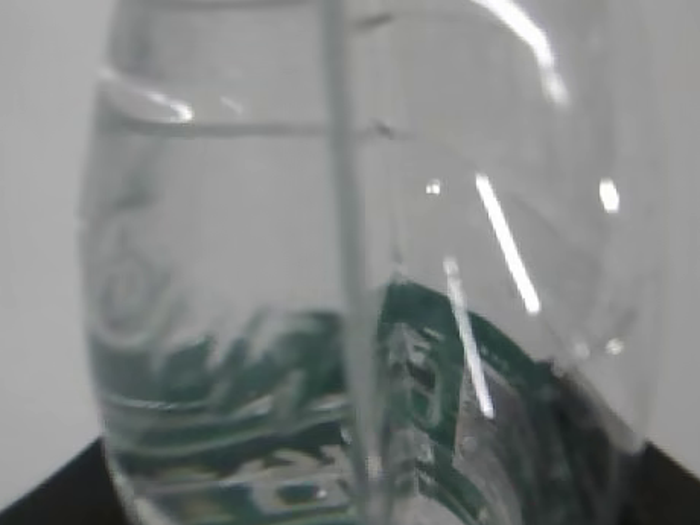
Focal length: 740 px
lens-to-spot at pixel x=696, y=110 distance: 260mm.
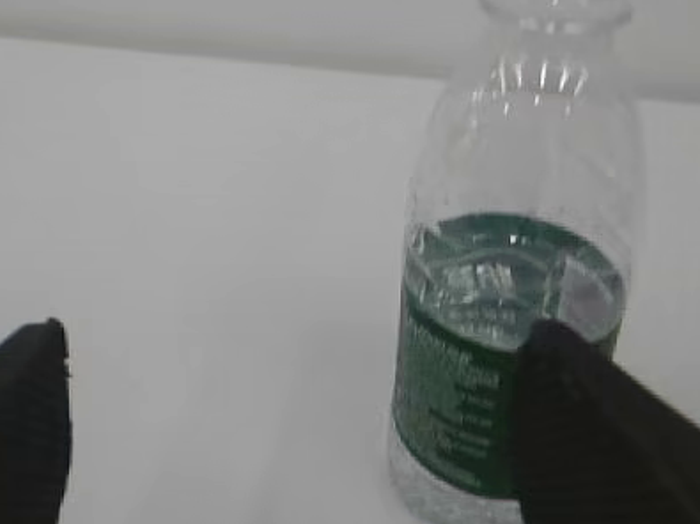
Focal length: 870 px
lens-to-spot at pixel x=231, y=280 distance: 371mm.
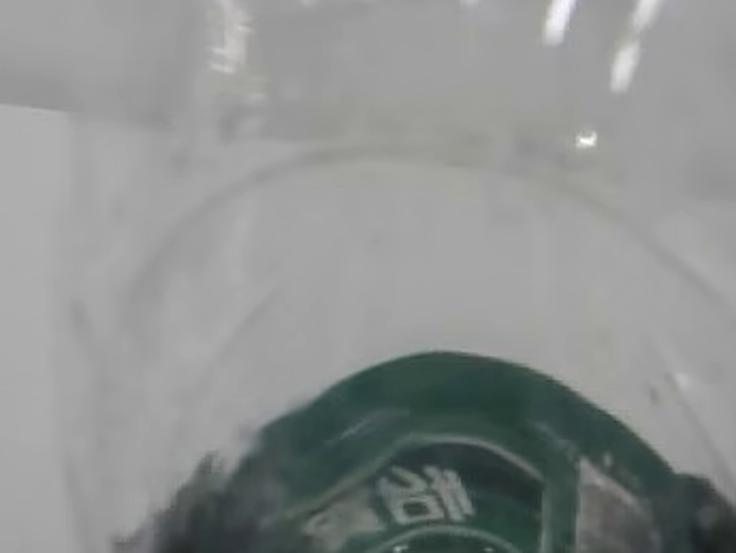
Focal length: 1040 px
lens-to-spot at pixel x=30, y=248 distance: 329mm.
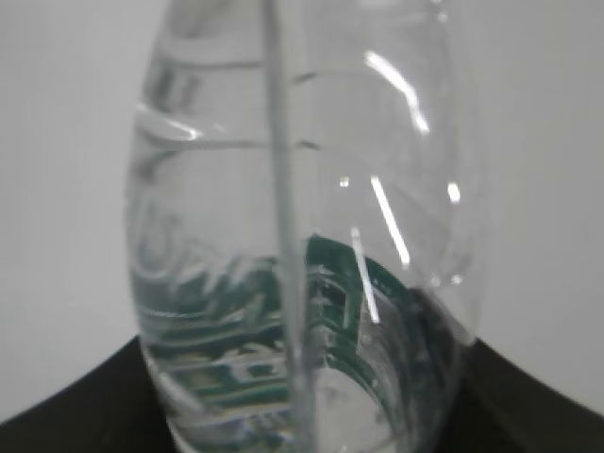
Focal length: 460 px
lens-to-spot at pixel x=69, y=37 distance: 350mm.
